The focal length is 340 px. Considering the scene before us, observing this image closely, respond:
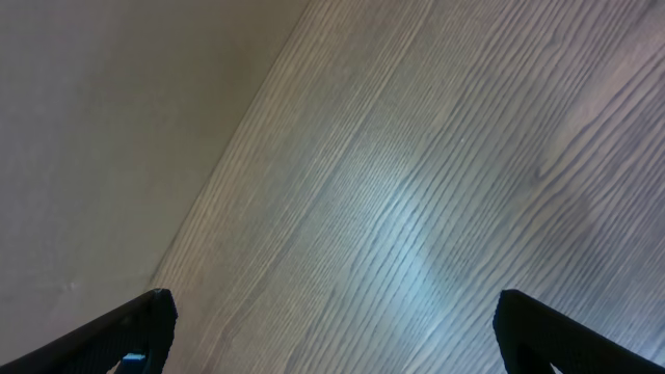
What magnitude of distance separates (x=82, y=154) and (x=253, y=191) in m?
0.21

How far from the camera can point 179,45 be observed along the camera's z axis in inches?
14.40

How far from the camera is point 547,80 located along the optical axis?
0.37 metres

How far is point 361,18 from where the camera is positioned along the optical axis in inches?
17.81

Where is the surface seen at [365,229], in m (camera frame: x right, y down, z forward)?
(0.045, 0.054, 0.423)

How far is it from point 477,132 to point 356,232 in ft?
0.61

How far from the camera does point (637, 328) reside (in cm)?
32.1

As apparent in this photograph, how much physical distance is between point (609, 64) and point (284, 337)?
0.49m

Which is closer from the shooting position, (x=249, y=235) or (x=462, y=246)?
(x=462, y=246)

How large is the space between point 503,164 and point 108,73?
420 millimetres

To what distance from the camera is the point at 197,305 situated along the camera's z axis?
0.50 meters

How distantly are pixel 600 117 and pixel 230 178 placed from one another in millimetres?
460

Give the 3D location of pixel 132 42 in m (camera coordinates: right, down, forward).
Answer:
(-0.192, -0.140, 0.326)

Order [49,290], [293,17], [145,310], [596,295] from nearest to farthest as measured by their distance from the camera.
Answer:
[145,310]
[596,295]
[49,290]
[293,17]

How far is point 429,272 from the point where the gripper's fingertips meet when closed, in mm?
325

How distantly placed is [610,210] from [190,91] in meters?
0.48

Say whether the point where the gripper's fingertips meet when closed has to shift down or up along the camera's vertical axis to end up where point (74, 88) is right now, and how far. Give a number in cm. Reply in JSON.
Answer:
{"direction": "up", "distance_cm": 12.4}

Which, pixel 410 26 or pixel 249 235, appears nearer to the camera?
pixel 410 26

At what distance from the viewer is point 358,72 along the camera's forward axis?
446 millimetres

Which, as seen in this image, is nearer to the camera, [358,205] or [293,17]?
[358,205]

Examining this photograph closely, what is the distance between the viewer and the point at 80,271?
16.46 inches

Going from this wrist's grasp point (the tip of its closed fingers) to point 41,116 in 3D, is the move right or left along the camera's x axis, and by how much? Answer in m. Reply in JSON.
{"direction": "left", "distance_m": 0.256}

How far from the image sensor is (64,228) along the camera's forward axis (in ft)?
1.22

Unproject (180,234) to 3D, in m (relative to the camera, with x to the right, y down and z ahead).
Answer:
(-0.232, 0.076, 0.523)

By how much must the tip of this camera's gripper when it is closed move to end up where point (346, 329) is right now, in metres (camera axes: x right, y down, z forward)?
(0.021, 0.145, 0.324)

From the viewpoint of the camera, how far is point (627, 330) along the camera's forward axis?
323mm

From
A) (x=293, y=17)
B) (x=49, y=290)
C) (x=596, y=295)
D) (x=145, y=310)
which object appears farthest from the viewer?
(x=293, y=17)
